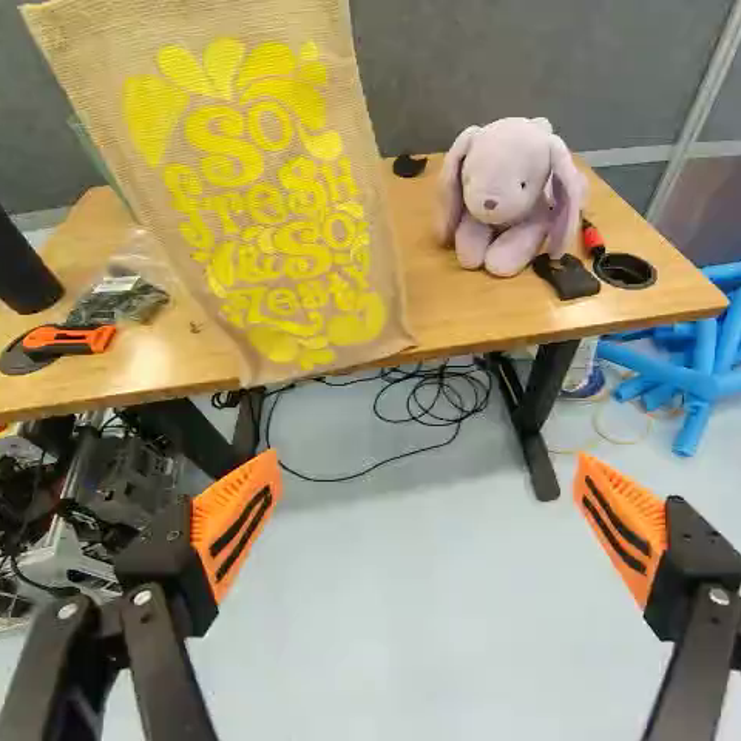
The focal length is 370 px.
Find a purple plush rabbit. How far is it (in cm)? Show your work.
Position in the image: (513, 199)
Endpoints: (446, 189), (584, 204)
Size in pixels = √((584 − 446)² + (204 − 189)²) = 139 px
True size ≈ 18.8 cm
Distance = focal length × true size / size in pixels = 370 × 18.8 / 139 = 50.0 cm
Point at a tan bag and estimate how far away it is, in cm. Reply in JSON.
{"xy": [250, 186], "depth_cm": 29.9}
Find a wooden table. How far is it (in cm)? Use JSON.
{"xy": [536, 320], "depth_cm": 49.7}
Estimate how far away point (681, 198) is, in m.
1.152
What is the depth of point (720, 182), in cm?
112.9
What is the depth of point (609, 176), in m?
1.122
